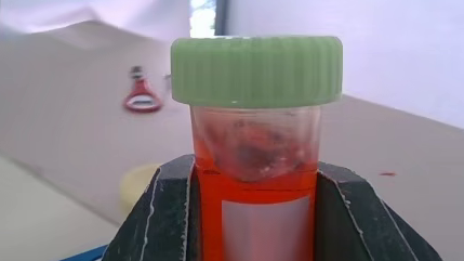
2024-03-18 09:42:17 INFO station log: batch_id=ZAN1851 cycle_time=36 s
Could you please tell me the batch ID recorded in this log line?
ZAN1851
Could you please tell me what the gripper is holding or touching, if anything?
A red container with a green lid
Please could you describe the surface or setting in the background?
A pale, plain surface, out of focus
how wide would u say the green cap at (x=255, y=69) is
0.012 m wide.
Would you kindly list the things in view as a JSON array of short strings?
["red container with a green lid", "dark gripper fingers", "small red and white object with a dark top", "pale yellow rounded object", "blue object at the bottom edge", "small red object on the right"]
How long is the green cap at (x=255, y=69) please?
close to 0.032 m
